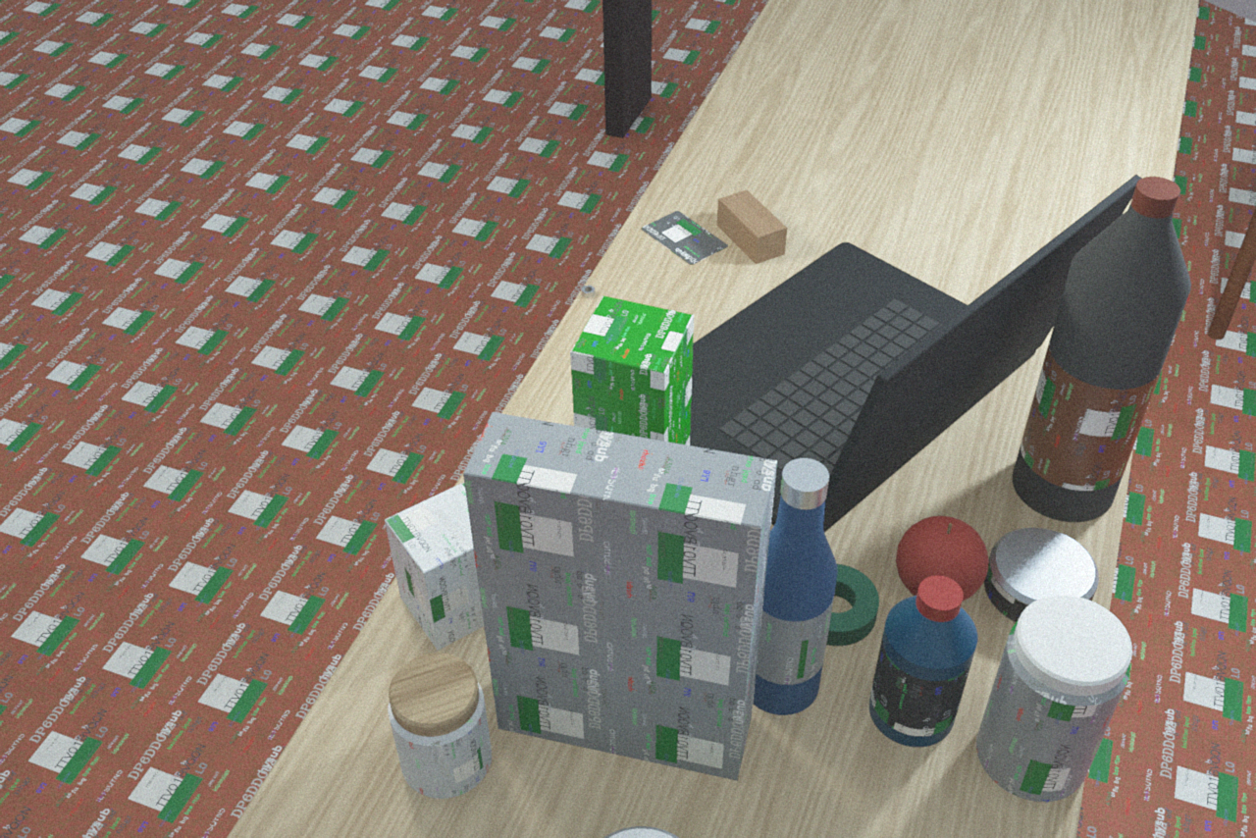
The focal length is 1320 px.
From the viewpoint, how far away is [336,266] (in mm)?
2428

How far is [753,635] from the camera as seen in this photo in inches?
33.57

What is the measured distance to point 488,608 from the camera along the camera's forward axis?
0.885 meters

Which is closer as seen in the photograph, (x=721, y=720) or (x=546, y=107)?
(x=721, y=720)

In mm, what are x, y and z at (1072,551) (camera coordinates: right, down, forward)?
(358, 107, 1062)

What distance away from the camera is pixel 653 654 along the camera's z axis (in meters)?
0.874

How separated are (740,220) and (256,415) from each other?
1.060 meters

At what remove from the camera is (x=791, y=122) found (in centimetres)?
159.9

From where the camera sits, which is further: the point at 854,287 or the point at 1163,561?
the point at 1163,561

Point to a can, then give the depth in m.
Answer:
(1037, 570), 1.048 m

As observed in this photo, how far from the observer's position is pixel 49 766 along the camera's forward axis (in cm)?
167.9

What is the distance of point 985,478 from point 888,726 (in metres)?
0.292

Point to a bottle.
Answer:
(922, 664)

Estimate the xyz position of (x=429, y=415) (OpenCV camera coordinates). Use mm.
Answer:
(-322, -6, 2139)

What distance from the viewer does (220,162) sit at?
8.797 ft

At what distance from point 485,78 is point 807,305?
1784 millimetres

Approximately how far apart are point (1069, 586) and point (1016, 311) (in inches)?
9.01

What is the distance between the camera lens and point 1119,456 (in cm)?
108.2

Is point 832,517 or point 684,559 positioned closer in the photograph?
point 684,559
